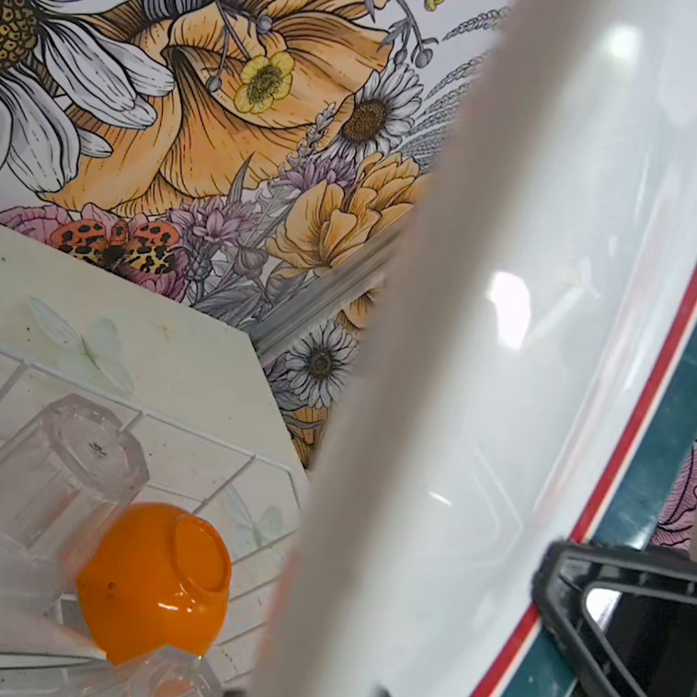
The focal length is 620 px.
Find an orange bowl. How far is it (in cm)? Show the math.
Location: (153, 587)
Opposite edges: (76, 588), (230, 574)
Span in the image = √((230 − 76)² + (588 − 574)²) = 155 px
Actual span ≈ 9.7 cm
Depth = focal length × actual span / span in the image = 620 × 9.7 / 155 = 38.8 cm
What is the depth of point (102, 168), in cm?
58.5
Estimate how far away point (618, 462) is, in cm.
17.7
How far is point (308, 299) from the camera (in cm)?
92.0
